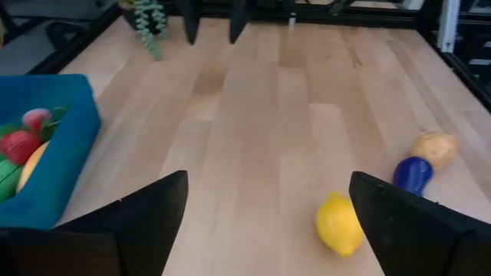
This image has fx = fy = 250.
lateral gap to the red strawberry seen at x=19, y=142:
left by 25cm
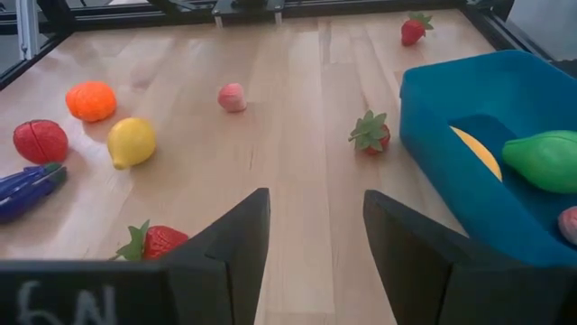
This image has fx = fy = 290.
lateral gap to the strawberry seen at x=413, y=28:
right by 17cm
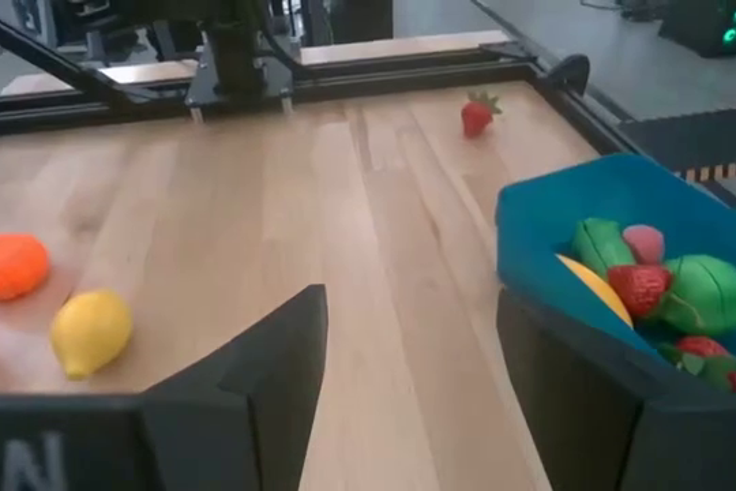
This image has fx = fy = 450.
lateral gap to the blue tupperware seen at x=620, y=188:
right by 18cm
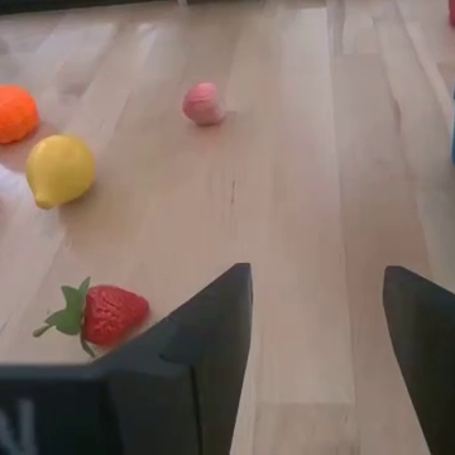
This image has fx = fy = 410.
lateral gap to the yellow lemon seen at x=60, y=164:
left by 16cm
